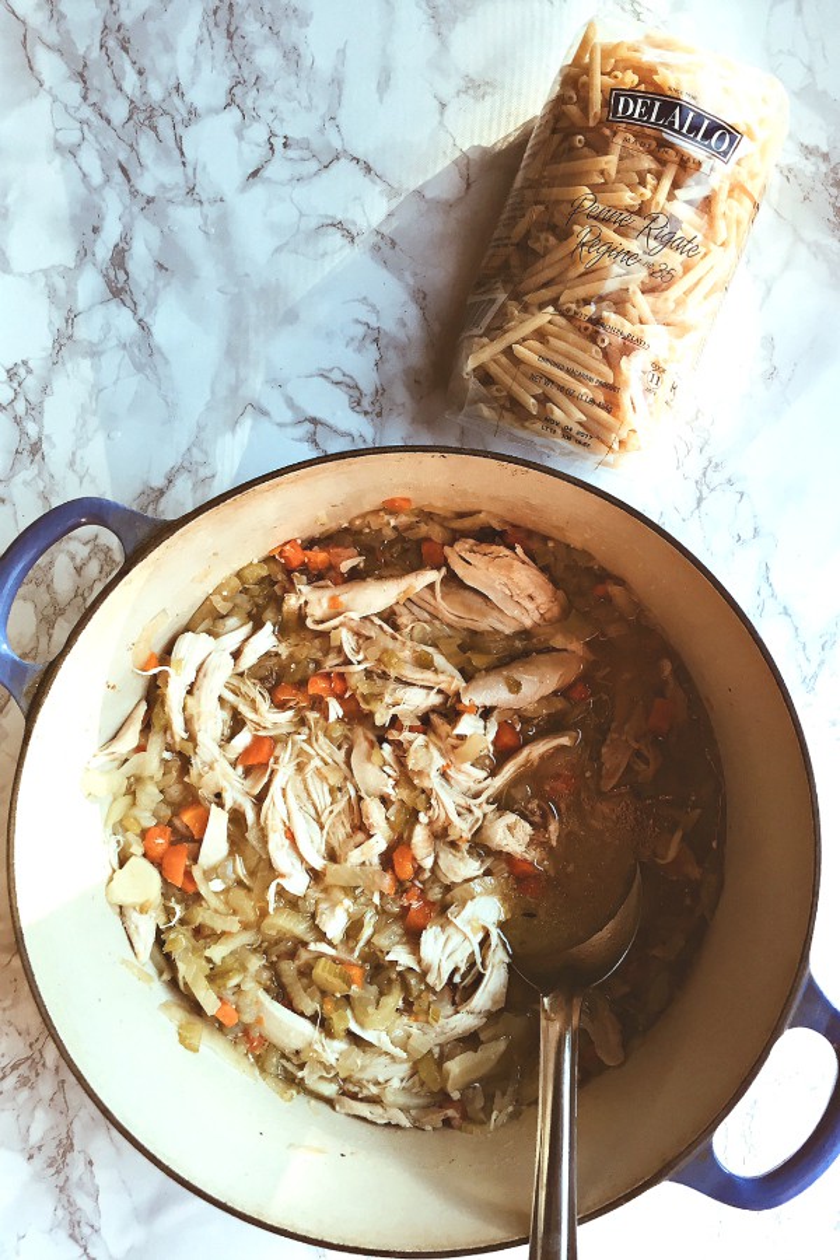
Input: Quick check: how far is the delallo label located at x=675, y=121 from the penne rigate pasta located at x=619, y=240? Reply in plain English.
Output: Around 2.6 inches.
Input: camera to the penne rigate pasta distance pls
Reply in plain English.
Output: It's 30.4 inches away.
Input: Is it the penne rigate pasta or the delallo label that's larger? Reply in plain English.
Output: The penne rigate pasta, by longest dimension.
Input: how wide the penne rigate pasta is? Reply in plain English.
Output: About 5.0 inches across.
